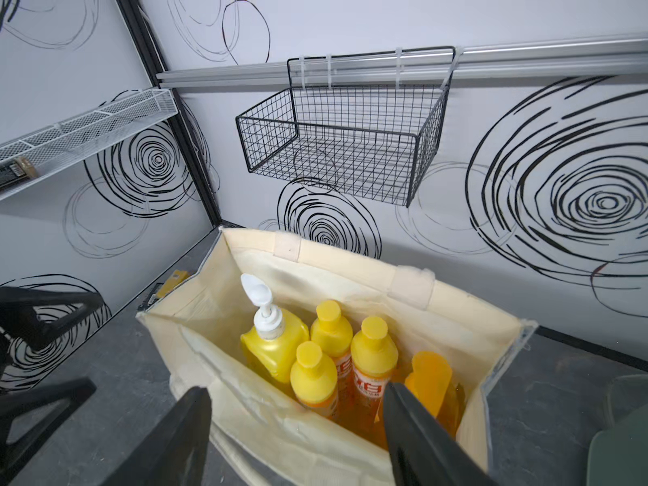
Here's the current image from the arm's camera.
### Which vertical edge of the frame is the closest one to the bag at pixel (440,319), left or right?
Right

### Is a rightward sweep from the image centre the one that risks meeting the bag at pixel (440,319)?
Yes

